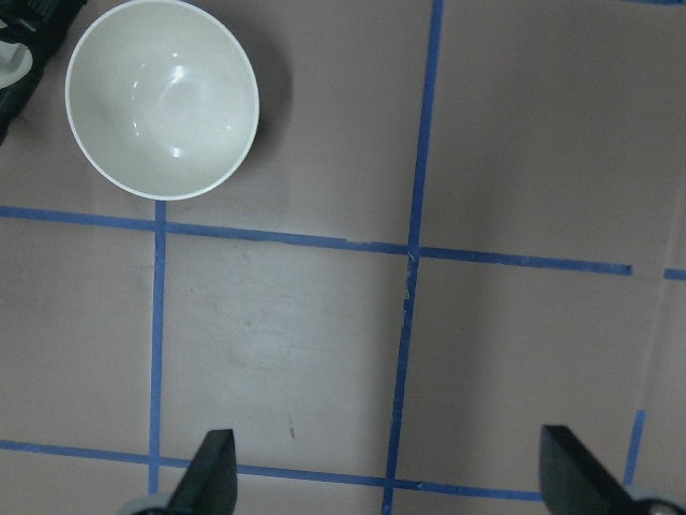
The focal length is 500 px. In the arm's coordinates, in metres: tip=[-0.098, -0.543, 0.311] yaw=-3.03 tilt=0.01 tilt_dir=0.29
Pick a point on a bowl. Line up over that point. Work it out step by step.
Bowl: at (163, 101)
Going straight down, the gripper lands at: (364, 281)
Offset right in the picture ≈ -0.178 m
Offset up in the picture ≈ 0.170 m
Picture right, in the arm's axes = (cos(yaw), sin(yaw)) = (cos(-3.03), sin(-3.03)) = (-0.994, -0.111)
Picture up, in the arm's axes = (-sin(yaw), cos(yaw)) = (0.111, -0.994)
Move = offset right × picture right + offset up × picture up = -0.178 × (-0.994, -0.111) + 0.170 × (0.111, -0.994) = (0.196, -0.149) m
Goal = tip + move = (-0.098, -0.543) + (0.196, -0.149) = (0.098, -0.692) m
Length of the move = √(0.196² + (-0.149)²) = 0.246 m
Lined up to begin with (within 0.02 m)? 0.246 ≥ 0.02, so no
